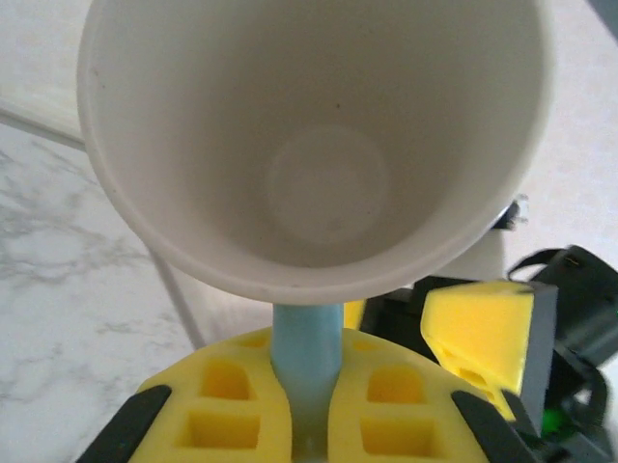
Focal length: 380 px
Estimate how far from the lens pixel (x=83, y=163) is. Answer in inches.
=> 26.8 inches
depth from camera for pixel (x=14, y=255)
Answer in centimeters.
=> 45.6 centimeters
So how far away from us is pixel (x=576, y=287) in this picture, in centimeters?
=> 23.3 centimeters
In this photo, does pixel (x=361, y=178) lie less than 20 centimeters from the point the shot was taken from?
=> yes
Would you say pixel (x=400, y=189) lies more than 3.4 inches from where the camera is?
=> yes
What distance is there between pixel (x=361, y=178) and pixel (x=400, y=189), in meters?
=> 0.014 meters
